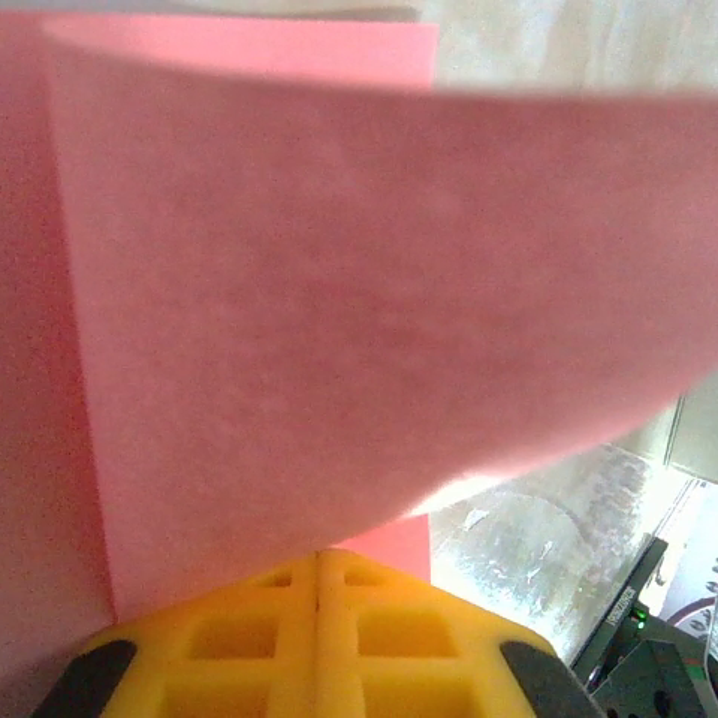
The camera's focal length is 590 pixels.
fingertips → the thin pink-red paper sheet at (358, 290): 51 mm
